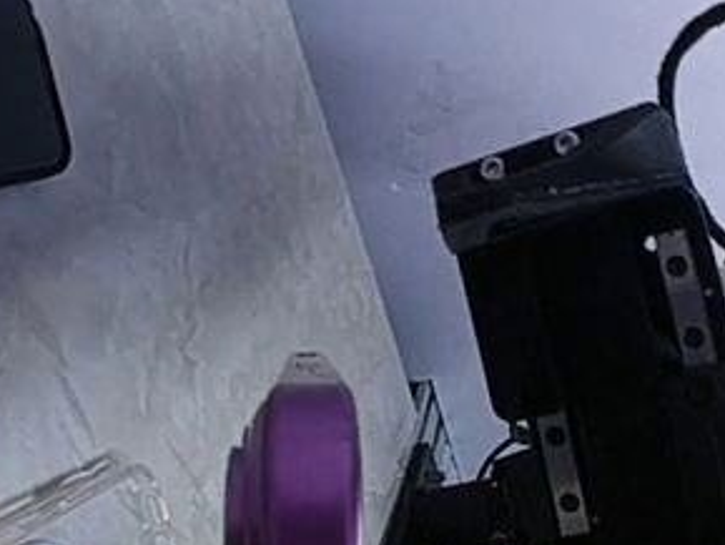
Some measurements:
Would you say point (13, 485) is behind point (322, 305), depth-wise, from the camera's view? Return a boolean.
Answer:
False
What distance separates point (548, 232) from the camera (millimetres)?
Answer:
Around 233 millimetres
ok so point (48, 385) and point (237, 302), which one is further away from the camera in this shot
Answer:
Point (237, 302)
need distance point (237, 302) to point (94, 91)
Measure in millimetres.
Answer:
Around 147 millimetres
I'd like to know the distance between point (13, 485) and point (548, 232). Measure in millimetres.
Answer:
Around 177 millimetres
